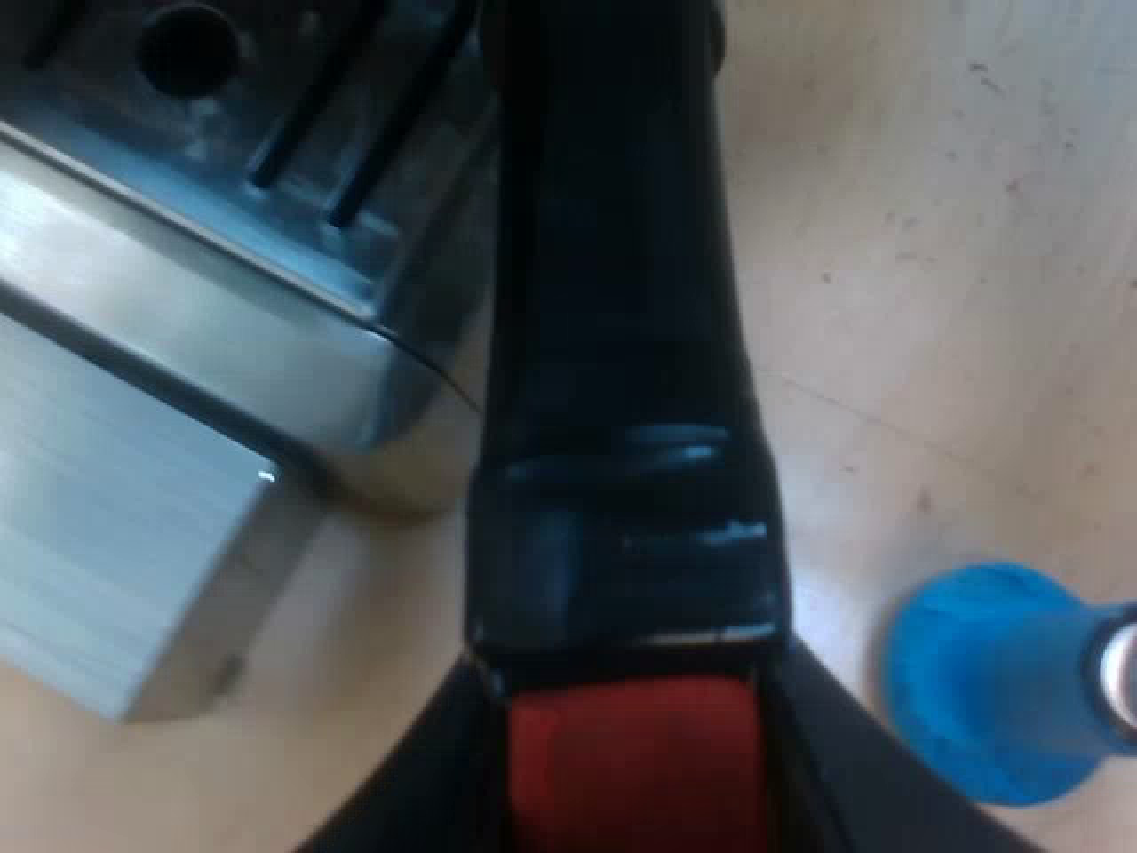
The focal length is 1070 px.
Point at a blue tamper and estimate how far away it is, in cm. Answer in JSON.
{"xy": [1004, 685], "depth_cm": 19.9}
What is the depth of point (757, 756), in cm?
8.7
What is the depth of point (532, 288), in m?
0.101
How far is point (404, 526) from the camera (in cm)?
23.9
